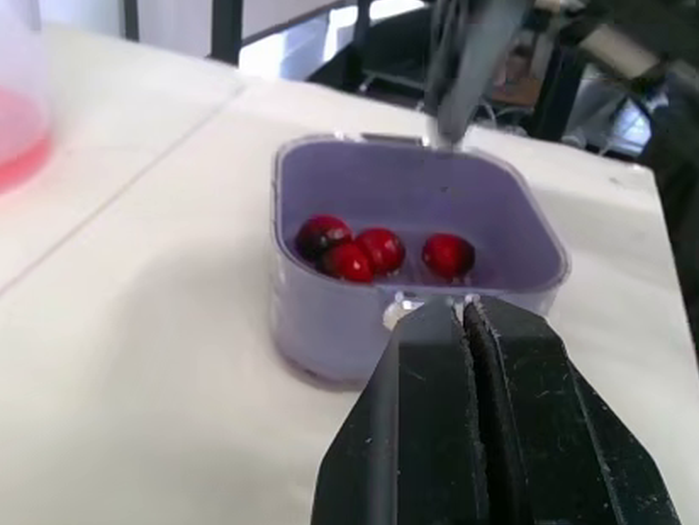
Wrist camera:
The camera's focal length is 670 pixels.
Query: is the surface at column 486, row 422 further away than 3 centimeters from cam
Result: Yes.
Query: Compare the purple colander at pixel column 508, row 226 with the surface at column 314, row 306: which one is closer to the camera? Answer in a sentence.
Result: Weighing the purple colander at pixel column 508, row 226 against the surface at column 314, row 306 for camera distance, the nearer is the surface at column 314, row 306.
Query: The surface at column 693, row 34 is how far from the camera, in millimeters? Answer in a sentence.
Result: Seen from the camera, the surface at column 693, row 34 lies at a depth of 154 millimeters.
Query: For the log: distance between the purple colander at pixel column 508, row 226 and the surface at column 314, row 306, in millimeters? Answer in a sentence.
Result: As the crow flies, the purple colander at pixel column 508, row 226 to the surface at column 314, row 306 is 142 millimeters.
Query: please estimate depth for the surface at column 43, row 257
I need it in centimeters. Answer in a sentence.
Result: The z-distance from the camera to the surface at column 43, row 257 is 39.8 centimeters.
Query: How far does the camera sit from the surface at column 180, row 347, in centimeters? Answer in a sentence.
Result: The z-distance from the camera to the surface at column 180, row 347 is 34.6 centimeters.
